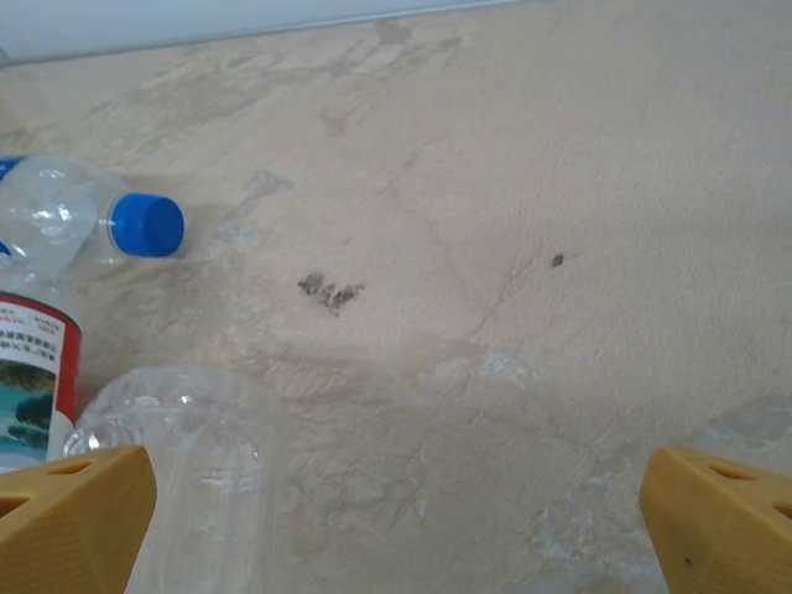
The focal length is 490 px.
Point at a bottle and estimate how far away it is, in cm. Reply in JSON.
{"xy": [72, 219], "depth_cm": 22.9}
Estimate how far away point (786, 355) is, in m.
0.162
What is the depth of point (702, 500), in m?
0.077
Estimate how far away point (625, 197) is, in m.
0.219
